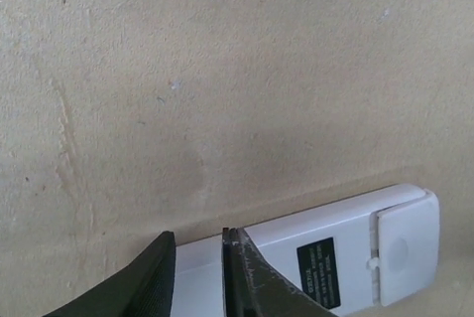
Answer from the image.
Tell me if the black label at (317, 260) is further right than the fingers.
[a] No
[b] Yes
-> [b]
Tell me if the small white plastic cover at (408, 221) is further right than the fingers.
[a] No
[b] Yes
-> [b]
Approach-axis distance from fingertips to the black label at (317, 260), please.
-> 0.9 centimeters.
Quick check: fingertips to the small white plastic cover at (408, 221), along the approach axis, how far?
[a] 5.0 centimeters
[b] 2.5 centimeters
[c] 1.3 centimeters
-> [b]
